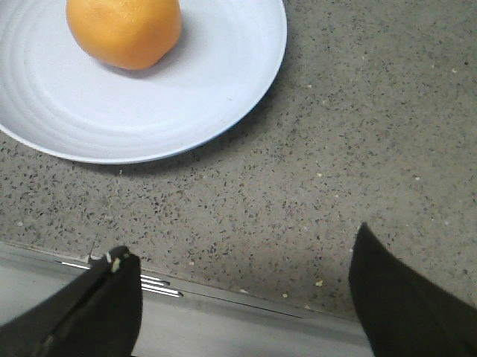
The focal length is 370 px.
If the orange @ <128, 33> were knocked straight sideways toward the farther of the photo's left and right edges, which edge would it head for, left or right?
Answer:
right
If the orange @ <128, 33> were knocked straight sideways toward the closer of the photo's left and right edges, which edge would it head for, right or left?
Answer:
left
